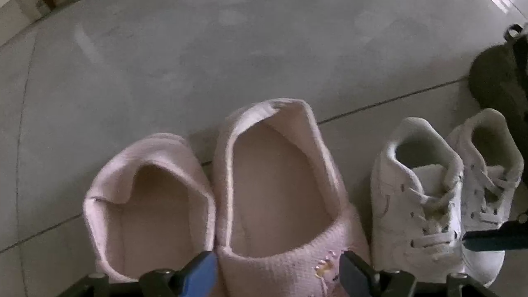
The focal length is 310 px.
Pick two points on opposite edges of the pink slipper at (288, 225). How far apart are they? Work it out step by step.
Physical span ~ 9.0 cm
Edges: (217, 245), (353, 207)
Span in pixels = sqrt((353 - 217)**2 + (245 - 207)**2) = 141 px
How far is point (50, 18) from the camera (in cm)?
36.3
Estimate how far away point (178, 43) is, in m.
0.310
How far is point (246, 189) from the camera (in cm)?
24.2
